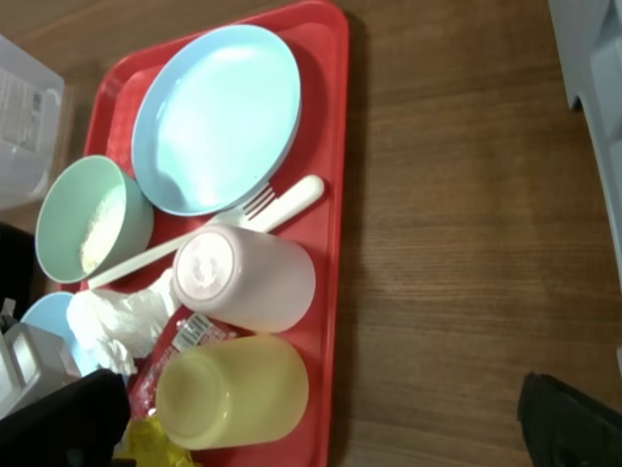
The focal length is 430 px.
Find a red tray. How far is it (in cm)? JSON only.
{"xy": [308, 21], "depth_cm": 38.4}
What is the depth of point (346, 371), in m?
0.299
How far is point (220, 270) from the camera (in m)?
0.255
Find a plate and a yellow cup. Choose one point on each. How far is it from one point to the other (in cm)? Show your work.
Plate: at (220, 109), depth ≈ 40.3 cm
Yellow cup: at (232, 383), depth ≈ 24.1 cm
Gap across the image ≈ 20.8 cm
Depth gap = 40.3 - 24.1 = 16.2 cm
Distance = sqrt(gap across the image^2 + depth gap^2) = sqrt(20.8^2 + 16.2^2) = 26.4 cm
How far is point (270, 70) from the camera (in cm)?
38.6
